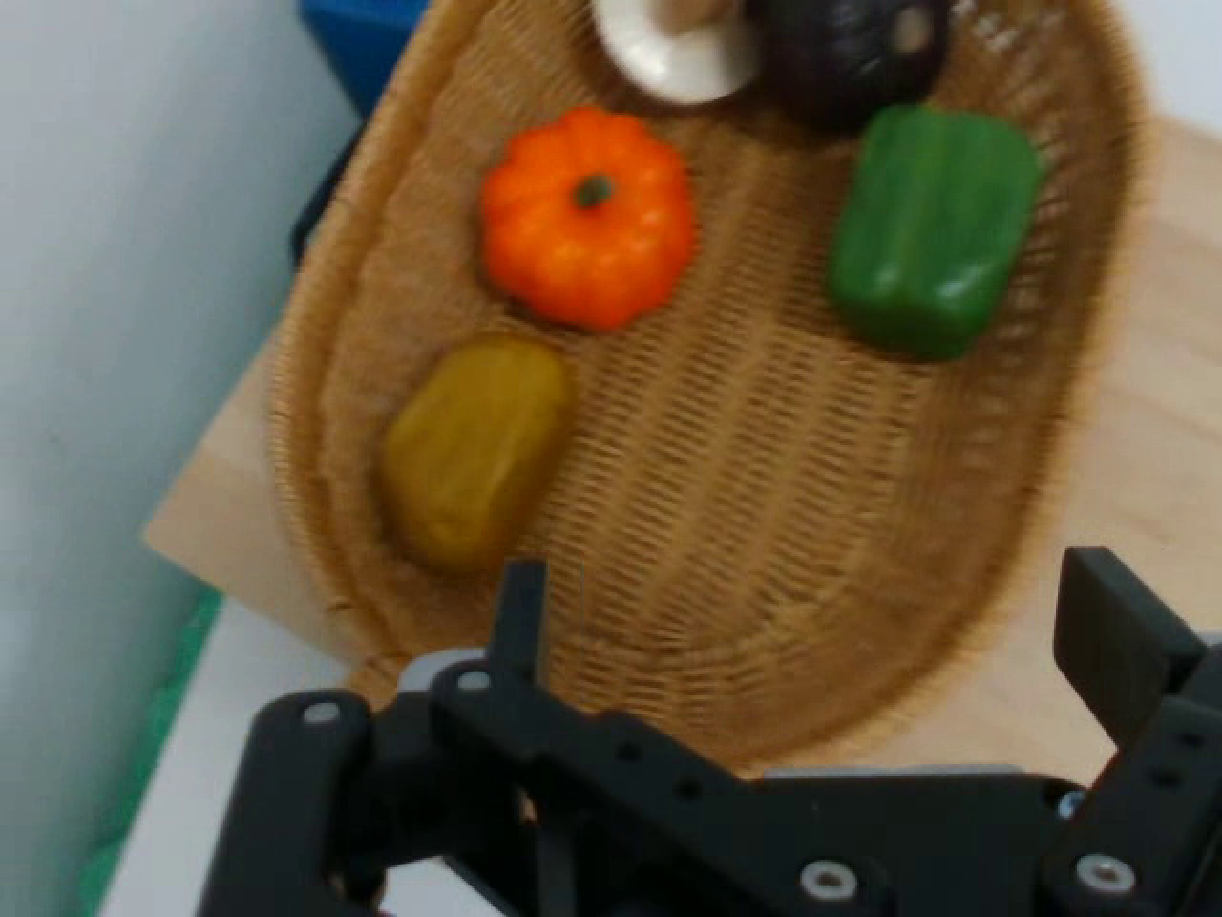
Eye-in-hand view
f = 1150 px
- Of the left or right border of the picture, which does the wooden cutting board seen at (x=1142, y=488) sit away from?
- Left
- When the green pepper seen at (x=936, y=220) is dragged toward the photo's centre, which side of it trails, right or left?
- Right
